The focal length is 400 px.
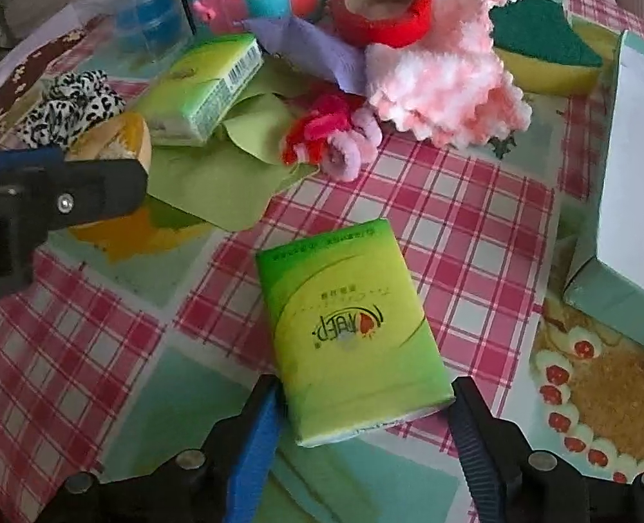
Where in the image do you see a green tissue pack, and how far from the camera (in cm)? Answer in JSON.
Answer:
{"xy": [349, 329], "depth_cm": 11.0}

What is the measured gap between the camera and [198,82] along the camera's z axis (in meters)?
0.162

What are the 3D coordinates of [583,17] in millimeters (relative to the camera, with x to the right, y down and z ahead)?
(226, -226, 248)

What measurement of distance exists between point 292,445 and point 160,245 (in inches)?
3.88

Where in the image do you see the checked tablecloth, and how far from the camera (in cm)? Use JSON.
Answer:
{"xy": [471, 226], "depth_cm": 15.0}

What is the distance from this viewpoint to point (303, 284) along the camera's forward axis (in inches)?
4.69

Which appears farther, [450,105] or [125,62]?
[125,62]

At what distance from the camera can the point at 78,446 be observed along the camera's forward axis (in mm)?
120

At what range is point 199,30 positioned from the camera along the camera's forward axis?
230 mm

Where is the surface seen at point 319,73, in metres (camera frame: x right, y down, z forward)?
(-0.002, -0.080, 0.157)

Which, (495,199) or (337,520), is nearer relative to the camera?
(337,520)

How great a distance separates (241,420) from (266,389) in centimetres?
1.5

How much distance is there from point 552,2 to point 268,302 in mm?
275

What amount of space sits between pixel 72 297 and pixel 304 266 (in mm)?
113

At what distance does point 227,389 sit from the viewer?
129 mm

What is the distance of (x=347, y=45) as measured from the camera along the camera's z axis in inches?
6.78

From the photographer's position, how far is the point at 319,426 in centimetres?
9.9

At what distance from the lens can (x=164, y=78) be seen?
174 millimetres
